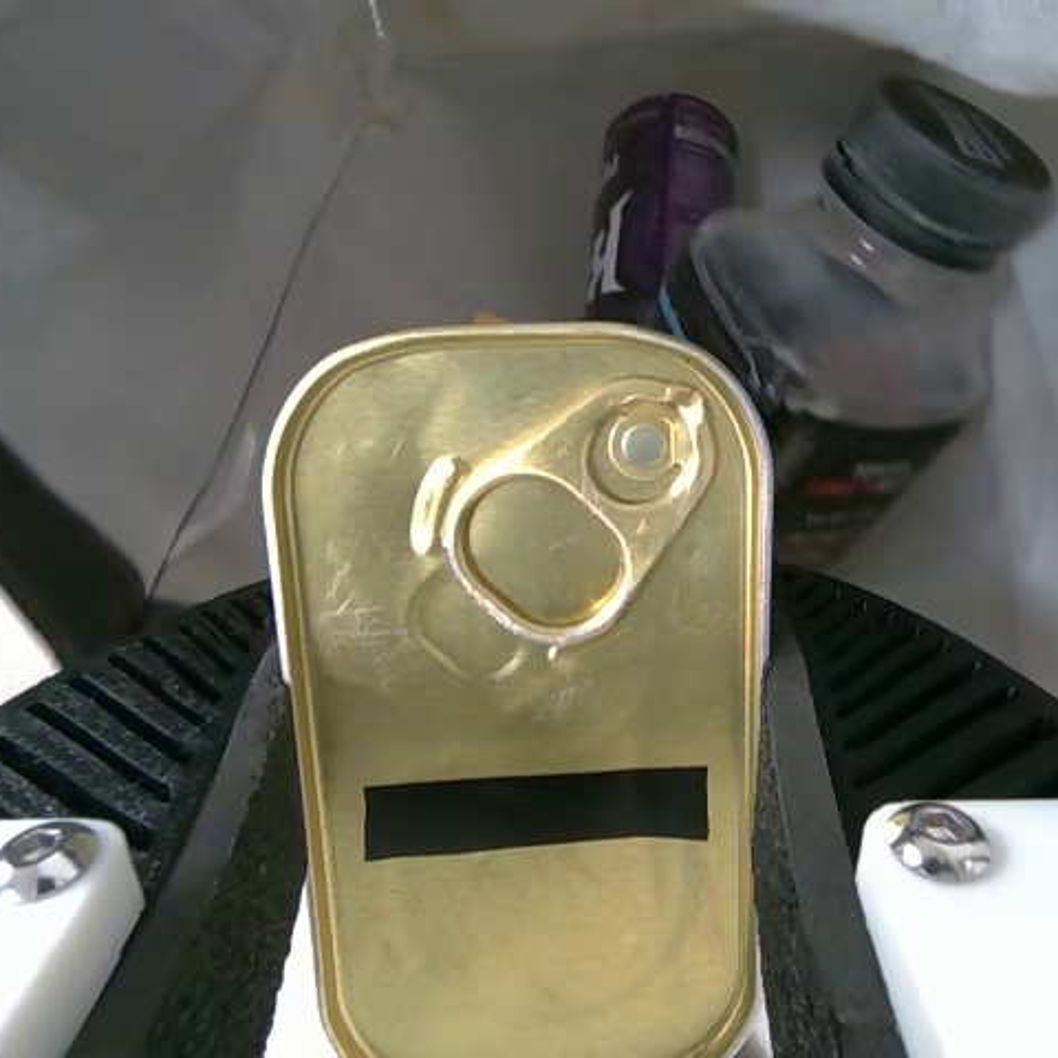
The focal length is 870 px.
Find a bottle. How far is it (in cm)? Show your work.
Location: (845, 303)
Endpoints: (754, 211), (971, 415)
Span in the image = sqrt((971 - 754)^2 + (415 - 211)^2) = 298 px
Physical span ≈ 6.3 cm
Depth = focal length * physical span / span in the image = 870 * 6.3 / 298 = 18.4 cm
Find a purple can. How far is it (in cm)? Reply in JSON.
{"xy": [668, 148], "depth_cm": 32.0}
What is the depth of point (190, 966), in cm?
6.5
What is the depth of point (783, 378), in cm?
17.0
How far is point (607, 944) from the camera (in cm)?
10.0
